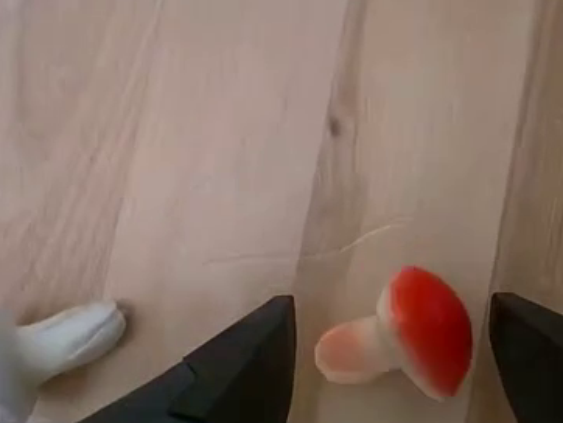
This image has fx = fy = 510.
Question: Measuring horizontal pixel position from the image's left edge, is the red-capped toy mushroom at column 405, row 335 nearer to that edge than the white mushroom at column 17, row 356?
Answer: no

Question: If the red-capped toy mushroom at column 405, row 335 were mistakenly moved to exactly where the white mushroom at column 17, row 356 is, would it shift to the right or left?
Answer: left

